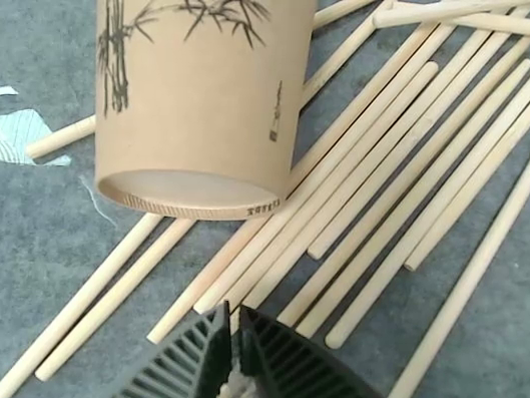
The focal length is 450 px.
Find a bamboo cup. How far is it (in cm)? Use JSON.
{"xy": [198, 100], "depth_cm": 10.3}
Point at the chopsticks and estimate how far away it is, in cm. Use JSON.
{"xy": [399, 180], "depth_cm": 15.7}
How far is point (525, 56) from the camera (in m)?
0.168
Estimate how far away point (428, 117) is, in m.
0.161
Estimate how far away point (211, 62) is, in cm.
10.3
